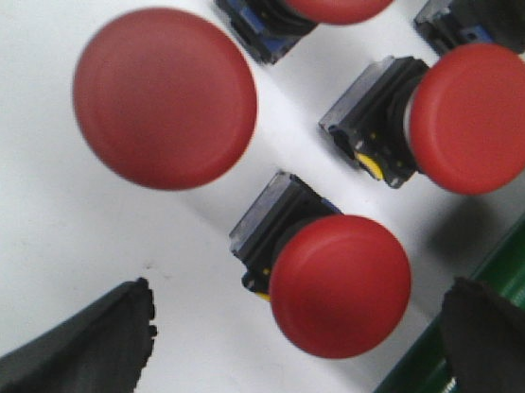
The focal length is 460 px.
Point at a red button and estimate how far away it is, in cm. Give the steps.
Pixel: (165, 96)
Endpoints: (74, 98), (255, 98)
Size in pixels = 255 - 74 = 181 px
Physical size ≈ 3.8 cm
Distance = focal length * physical size / size in pixels = 460 * 3.8 / 181 = 9.7 cm
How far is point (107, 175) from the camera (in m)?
0.17
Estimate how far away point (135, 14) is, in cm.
9.6
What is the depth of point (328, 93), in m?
0.19
